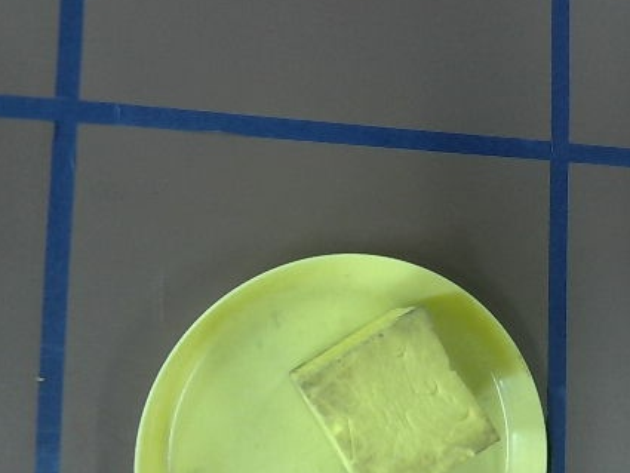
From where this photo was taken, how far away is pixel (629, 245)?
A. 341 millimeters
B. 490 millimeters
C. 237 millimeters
A.
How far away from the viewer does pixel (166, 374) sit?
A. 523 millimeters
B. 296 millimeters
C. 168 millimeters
B.
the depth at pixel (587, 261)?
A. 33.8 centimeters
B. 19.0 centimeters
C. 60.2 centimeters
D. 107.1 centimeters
A.
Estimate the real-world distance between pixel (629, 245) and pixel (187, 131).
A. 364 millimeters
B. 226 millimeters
B.
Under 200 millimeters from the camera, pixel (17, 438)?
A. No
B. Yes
A.
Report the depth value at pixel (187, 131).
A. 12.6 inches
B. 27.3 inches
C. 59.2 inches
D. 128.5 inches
A.
